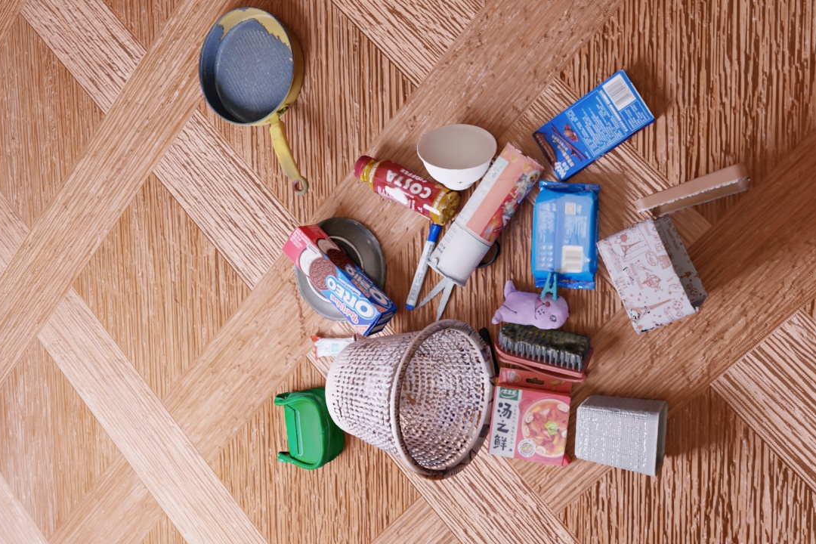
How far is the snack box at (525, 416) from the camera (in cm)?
103.1
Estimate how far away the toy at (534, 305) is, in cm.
103.3
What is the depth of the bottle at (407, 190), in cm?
109.2
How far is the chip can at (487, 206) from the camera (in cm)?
102.8
